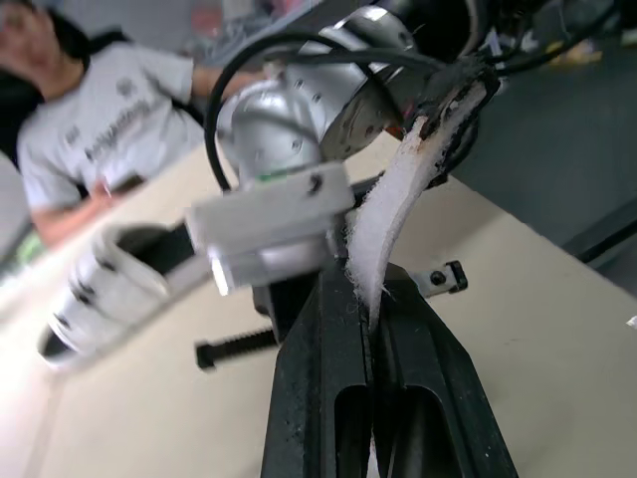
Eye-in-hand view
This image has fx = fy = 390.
(1) What distance is the white strap near column 399, row 203 from the camera at? Measure in mm. Answer in JSON.
Solution: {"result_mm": 68}
(2) Pixel column 419, row 107 or pixel column 44, row 422: which one is farther away from the camera? Answer in JSON.
Solution: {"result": "pixel column 44, row 422"}
(3) the depth at pixel column 250, row 230? Measure in mm. Answer in JSON.
Solution: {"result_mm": 120}
(4) Along the viewing direction, how far away is pixel column 178, row 67? Measure in mm. Answer in JSON.
Solution: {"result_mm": 1091}
(5) Measure how far pixel column 250, row 230 and the white strap near column 399, row 203 are from each other. Measure in mm. Answer in JSON.
Solution: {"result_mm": 63}
(6) I'm wondering how far pixel column 109, row 257 is from pixel column 44, row 422. Measure in mm. Answer in JSON.
Solution: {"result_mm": 150}
(7) Camera distance of pixel column 384, row 31? Measure in mm. Answer in JSON.
Solution: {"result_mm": 202}
(8) What's the distance between pixel column 95, row 330 and pixel column 419, row 107? Measure in mm. Answer in JSON.
Solution: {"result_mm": 356}
